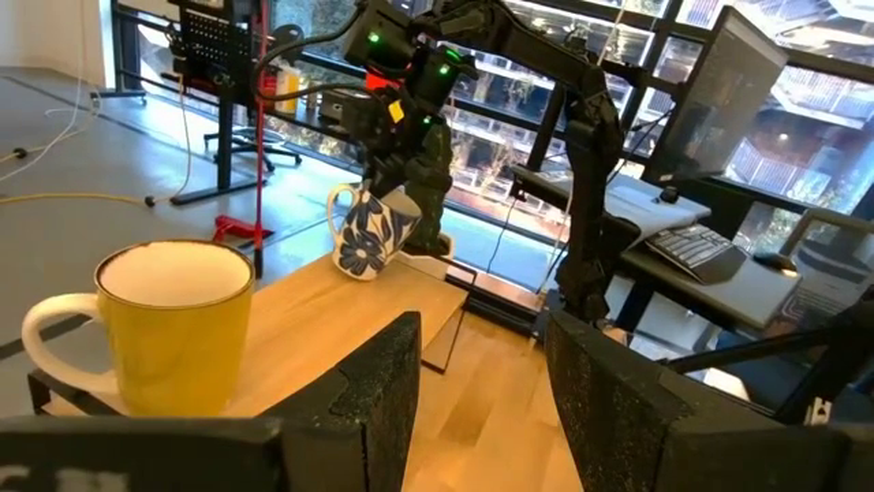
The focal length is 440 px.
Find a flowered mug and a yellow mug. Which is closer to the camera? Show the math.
Flowered mug: at (380, 220), depth: about 56.4 cm
Yellow mug: at (171, 301), depth: about 29.0 cm
Comparison: 29.0 < 56.4
Closer to the camera: yellow mug
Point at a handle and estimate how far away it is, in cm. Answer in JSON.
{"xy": [71, 302], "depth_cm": 28.0}
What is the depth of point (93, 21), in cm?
359.4
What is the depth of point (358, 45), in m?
0.48
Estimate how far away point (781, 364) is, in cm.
78.8
